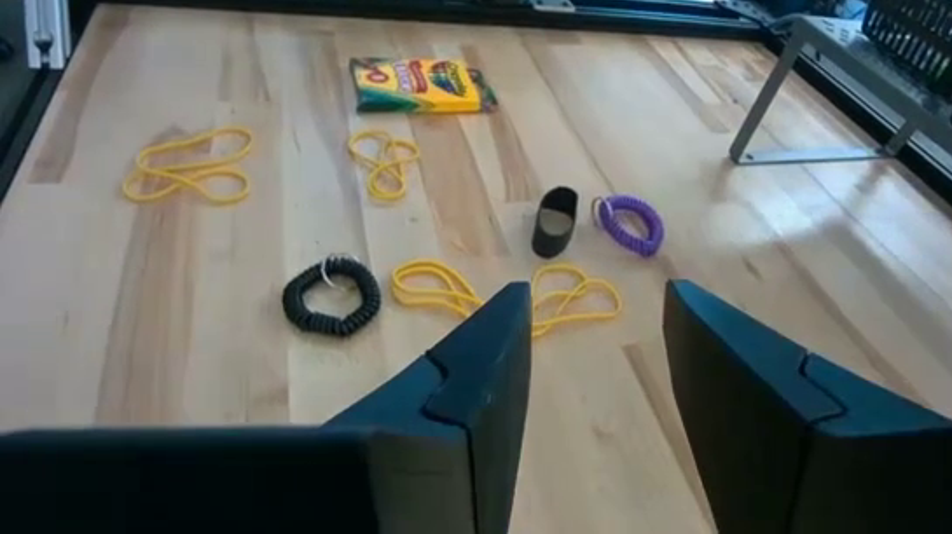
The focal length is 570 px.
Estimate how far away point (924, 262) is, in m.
0.466
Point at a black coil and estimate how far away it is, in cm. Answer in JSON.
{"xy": [320, 323], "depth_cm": 29.3}
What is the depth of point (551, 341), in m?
0.325
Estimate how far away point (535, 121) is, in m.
0.490
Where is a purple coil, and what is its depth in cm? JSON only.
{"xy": [615, 203], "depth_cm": 41.6}
